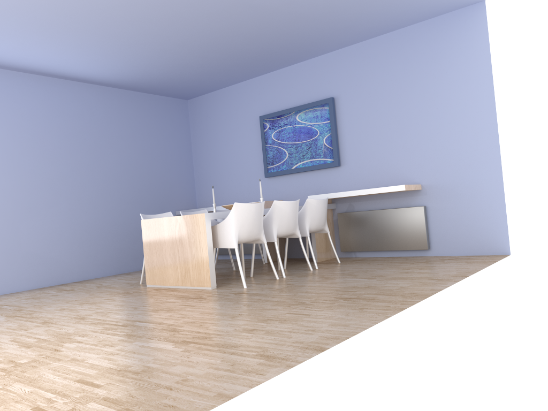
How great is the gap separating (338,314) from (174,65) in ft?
14.6

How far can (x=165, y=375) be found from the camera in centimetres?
204

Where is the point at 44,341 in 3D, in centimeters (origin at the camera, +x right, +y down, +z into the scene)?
(-141, 83, 292)

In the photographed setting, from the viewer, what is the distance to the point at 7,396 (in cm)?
195

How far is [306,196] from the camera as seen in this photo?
6566mm

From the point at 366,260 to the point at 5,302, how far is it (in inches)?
156

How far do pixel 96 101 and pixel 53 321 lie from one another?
13.1 ft

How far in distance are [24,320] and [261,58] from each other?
13.7 feet

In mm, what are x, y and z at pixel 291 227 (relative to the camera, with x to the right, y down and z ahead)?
(192, 232, 5085)

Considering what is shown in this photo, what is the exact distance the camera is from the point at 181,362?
222 cm

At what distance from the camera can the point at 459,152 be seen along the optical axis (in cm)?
525

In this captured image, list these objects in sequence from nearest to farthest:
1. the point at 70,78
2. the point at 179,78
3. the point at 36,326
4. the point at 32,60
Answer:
the point at 36,326
the point at 32,60
the point at 70,78
the point at 179,78

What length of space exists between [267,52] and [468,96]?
248 centimetres

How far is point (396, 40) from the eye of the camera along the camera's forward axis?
5649 millimetres

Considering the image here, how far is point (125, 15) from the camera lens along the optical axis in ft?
15.1

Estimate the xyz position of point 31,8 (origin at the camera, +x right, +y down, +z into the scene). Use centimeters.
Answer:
(-218, -178, 428)

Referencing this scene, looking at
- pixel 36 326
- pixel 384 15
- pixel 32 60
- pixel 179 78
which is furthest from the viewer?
pixel 179 78

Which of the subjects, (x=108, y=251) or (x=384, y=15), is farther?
(x=108, y=251)

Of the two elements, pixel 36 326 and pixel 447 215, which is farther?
pixel 447 215

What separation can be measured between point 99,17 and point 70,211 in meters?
2.72

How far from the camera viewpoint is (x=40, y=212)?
5961 millimetres

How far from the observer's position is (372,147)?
19.4 ft

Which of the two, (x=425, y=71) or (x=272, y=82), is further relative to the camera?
(x=272, y=82)
